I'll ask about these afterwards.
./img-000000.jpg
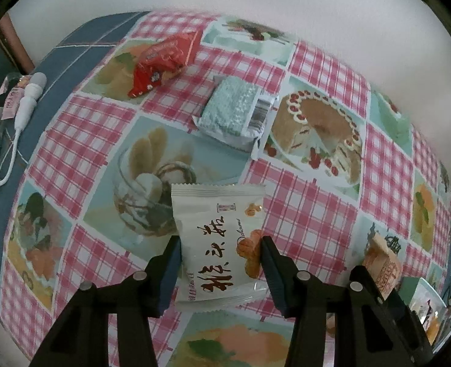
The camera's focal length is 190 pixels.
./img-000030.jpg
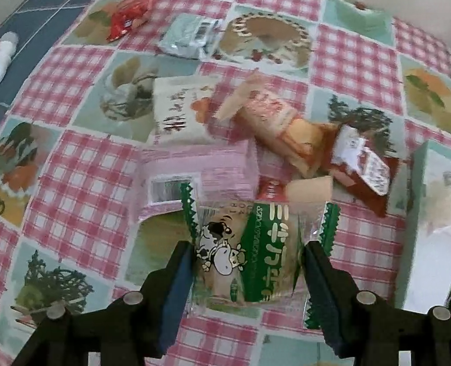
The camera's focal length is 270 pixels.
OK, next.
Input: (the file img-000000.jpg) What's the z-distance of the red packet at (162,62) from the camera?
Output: 0.132 meters
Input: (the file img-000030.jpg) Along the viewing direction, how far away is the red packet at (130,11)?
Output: 0.264 meters
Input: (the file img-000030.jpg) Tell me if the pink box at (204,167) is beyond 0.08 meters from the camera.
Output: yes
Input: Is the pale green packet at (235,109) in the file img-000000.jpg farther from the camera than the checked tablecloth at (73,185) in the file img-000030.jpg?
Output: no
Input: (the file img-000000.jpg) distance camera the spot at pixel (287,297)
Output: 0.063 meters
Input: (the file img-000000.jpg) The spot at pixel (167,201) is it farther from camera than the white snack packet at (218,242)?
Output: yes
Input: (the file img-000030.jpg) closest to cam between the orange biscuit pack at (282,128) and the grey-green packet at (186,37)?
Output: the orange biscuit pack
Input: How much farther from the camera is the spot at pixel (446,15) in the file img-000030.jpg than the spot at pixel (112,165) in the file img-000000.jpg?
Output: 0.127 meters
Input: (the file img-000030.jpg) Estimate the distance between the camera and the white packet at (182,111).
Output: 0.232 meters
